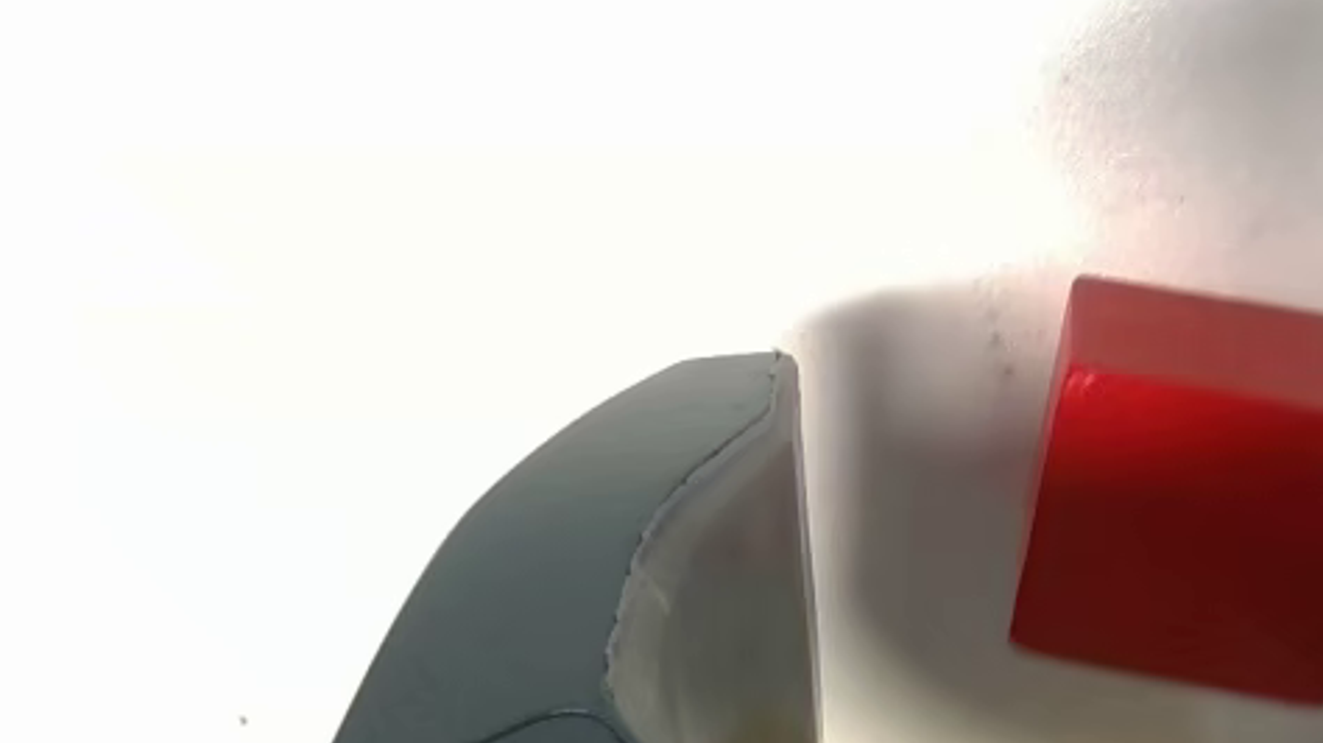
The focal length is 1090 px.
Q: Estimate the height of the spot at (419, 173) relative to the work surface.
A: 0.0 inches.
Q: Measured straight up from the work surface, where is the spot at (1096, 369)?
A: 1.5 inches.
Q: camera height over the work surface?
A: 6.3 inches.
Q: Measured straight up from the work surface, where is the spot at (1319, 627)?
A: 1.6 inches.
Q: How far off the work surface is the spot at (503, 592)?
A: 3.7 inches.
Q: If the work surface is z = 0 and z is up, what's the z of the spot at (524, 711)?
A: 4.2 inches.
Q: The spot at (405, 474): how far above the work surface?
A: 0.0 inches.
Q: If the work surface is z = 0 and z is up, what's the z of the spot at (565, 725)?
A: 4.2 inches.
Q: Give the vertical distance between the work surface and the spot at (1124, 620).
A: 1.6 inches.
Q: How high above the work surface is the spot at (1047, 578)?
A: 1.6 inches.
